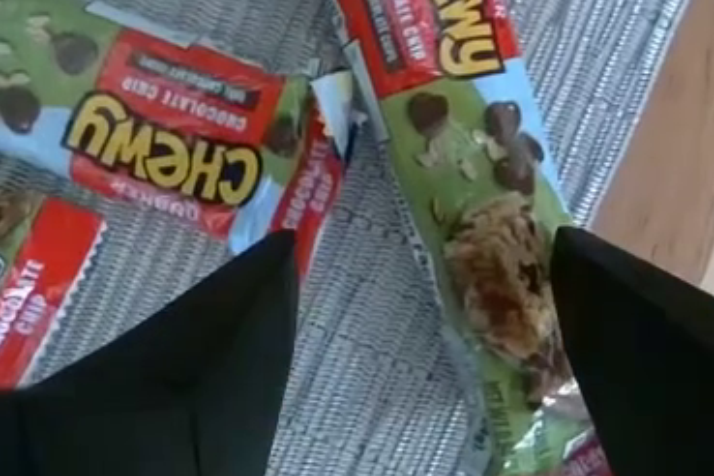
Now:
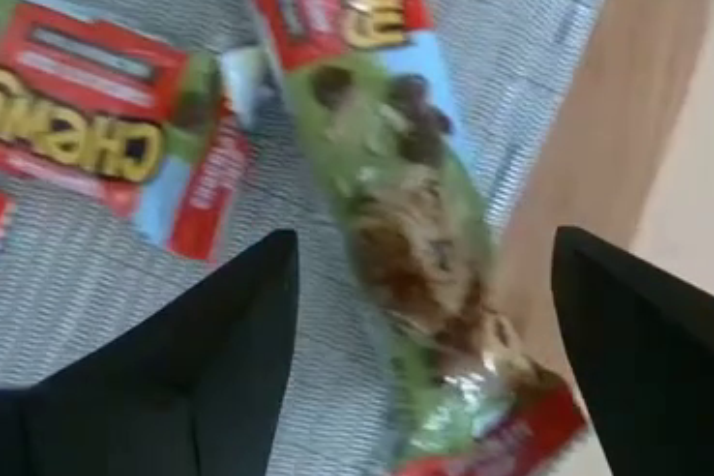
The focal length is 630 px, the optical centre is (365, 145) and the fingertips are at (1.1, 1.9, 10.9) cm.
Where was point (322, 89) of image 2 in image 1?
[417, 116]
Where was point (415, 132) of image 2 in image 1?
[506, 158]
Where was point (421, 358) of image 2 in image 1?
[516, 381]
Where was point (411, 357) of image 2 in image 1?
[506, 380]
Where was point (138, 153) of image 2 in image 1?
[235, 177]
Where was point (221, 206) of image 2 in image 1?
[308, 227]
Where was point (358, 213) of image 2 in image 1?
[455, 240]
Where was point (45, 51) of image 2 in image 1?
[145, 76]
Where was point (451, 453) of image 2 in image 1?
[539, 475]
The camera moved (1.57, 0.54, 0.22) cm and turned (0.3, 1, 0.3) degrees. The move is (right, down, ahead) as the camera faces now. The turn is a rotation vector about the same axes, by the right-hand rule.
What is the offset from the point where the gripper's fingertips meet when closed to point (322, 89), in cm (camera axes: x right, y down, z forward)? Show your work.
Same point in image 1: (417, 116)
Lens distortion: small
Corrected for the turn = (417, 116) rotated by (-0.3, -1, -0.3) degrees = (406, 119)
Shift in x = 406 − 322 = 84 px
Pixels from centre = 406 − 365 = 41 px
Depth = (focal length × move right − pixels from centre × move ahead) ÷ shift = (630 × 1.57 − 41 × 0.22) ÷ 84 = (989.1 − 9.02) ÷ 84 = 980.08 ÷ 84 = 11.7 cm
Right of the camera = (x − centre x) × depth ÷ focal length = (322 − 365) × 11.7 ÷ 630 = -0.8 cm
Down from the camera = (y − centre y) × depth ÷ focal length = (89 − 145) × 11.7 ÷ 630 = -1.0 cm
Offset = (right, down, depth) − fingertips = (-0.8, -1.0, 11.7) − (1.1, 1.9, 10.9) = (-1.9, -2.9, 0.8) cm
Between the fingers? no
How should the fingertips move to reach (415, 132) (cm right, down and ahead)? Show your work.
Same point in image 1: (506, 158)
Lens distortion: small
Corrected for the turn = (506, 158) rotated by (-0.3, -1, -0.3) degrees = (495, 161)
Shift in x = 495 − 415 = 80 px
Pixels from centre = 495 − 365 = 130 px
Depth = (focal length × move right − pixels from centre × move ahead) ÷ shift = (630 × 1.57 − 130 × 0.22) ÷ 80 = (989.1 − 28.6) ÷ 80 = 960.5 ÷ 80 = 12.0 cm
Right of the camera = (x − centre x) × depth ÷ focal length = (415 − 365) × 12.0 ÷ 630 = 1.0 cm
Down from the camera = (y − centre y) × depth ÷ focal length = (132 − 145) × 12.0 ÷ 630 = -0.2 cm
Offset = (right, down, depth) − fingertips = (1.0, -0.2, 12.0) − (1.1, 1.9, 10.9) = (-0.1, -2.1, 1.1) cm
Between the fingers? no
